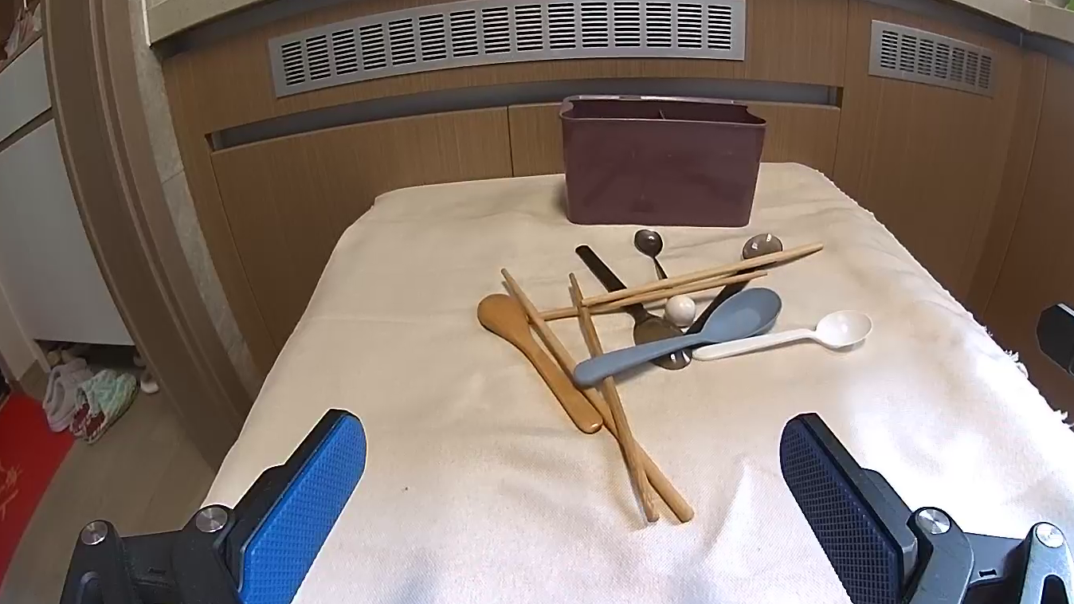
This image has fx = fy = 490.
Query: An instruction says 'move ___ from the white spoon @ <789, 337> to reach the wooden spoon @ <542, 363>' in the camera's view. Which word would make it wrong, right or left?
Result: right
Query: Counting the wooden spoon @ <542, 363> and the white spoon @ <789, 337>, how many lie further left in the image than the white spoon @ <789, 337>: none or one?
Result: one
